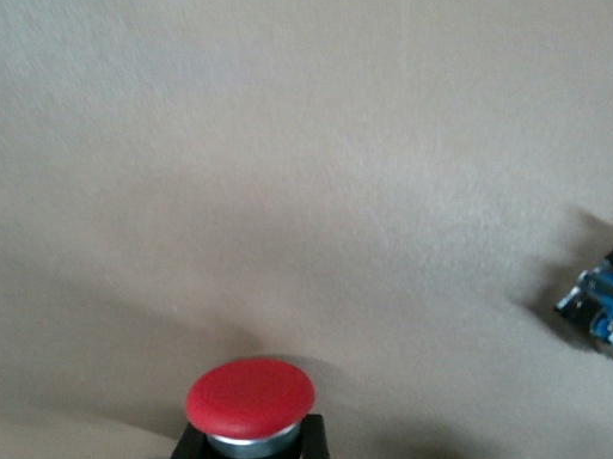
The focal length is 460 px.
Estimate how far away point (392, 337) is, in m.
0.166
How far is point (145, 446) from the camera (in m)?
0.168
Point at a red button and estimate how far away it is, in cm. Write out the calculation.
Pixel: (253, 398)
Edges: (187, 399), (313, 399)
Apparent size = 313 - 187 = 126 px
Actual size ~ 4.0 cm
Distance = focal length * actual size / apparent size = 460 * 4.0 / 126 = 14.6 cm
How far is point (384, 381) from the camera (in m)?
0.171
